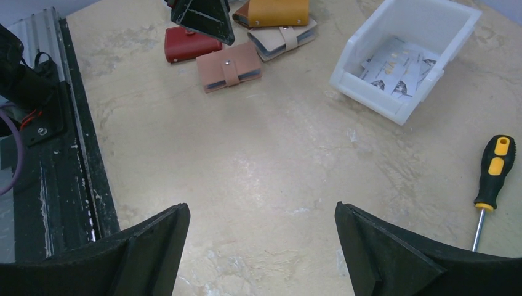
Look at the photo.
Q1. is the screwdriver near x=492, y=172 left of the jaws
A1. No

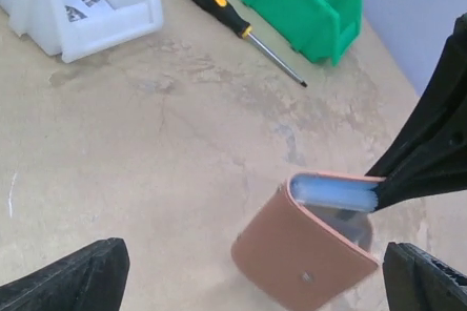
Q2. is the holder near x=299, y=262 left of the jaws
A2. No

